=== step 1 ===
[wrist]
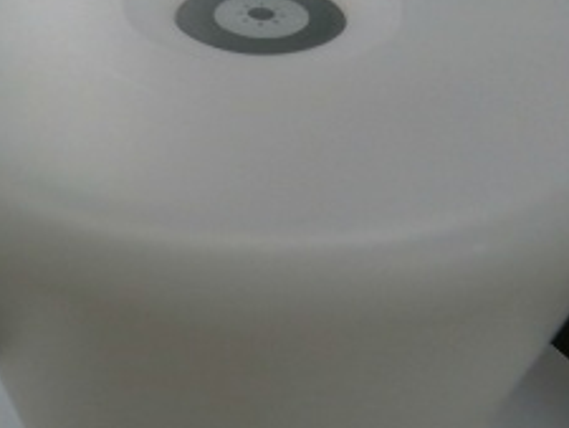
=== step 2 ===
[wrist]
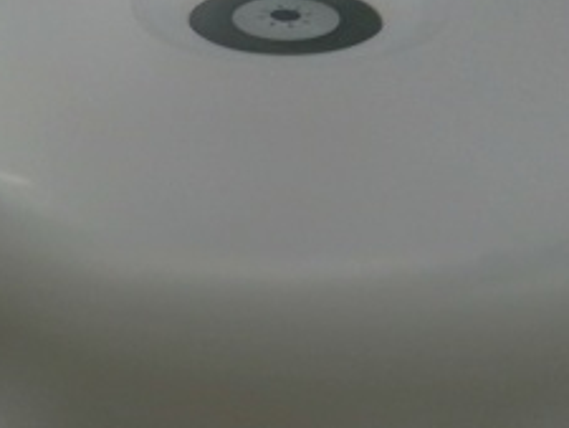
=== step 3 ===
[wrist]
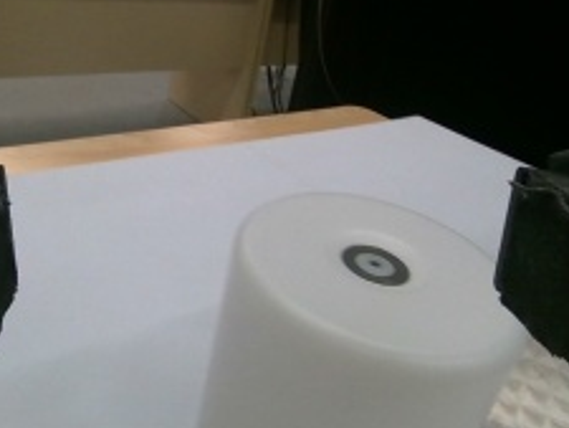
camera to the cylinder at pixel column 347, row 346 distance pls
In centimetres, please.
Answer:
15.0
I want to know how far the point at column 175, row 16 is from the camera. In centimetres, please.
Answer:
173.2
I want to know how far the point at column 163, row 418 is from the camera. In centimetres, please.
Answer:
24.4
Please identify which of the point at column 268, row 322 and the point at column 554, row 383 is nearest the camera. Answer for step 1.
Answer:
point at column 268, row 322
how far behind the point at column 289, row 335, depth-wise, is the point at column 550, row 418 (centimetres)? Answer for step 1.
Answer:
12.6
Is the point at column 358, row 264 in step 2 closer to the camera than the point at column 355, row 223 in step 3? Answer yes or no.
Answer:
yes
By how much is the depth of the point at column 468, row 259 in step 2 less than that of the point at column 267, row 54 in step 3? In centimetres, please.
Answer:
200.1
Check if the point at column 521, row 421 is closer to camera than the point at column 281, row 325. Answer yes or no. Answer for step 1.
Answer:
no
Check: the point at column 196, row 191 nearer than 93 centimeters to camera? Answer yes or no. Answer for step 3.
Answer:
yes
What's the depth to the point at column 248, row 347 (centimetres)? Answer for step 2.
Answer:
4.3
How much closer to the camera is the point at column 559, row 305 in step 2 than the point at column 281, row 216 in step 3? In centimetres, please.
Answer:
14.5
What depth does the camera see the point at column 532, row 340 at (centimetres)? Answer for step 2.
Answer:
4.7
